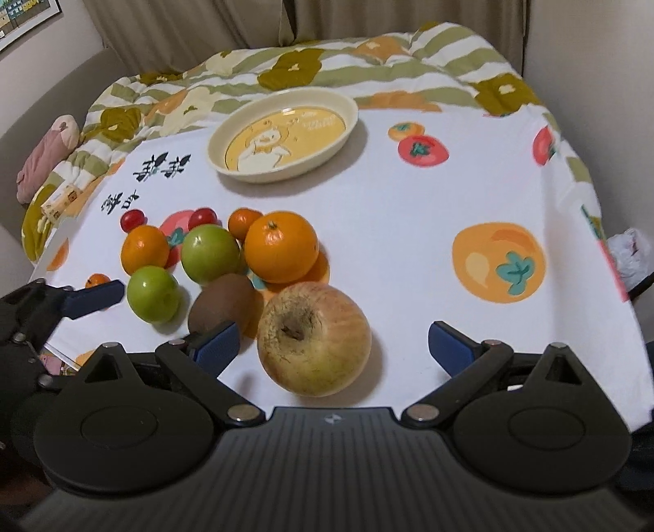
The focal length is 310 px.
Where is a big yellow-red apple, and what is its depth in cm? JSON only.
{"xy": [315, 340], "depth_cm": 16.3}
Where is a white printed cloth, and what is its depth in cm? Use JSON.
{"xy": [409, 213], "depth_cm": 27.8}
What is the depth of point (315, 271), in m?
0.26
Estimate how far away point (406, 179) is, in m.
0.30
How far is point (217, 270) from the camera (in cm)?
24.3
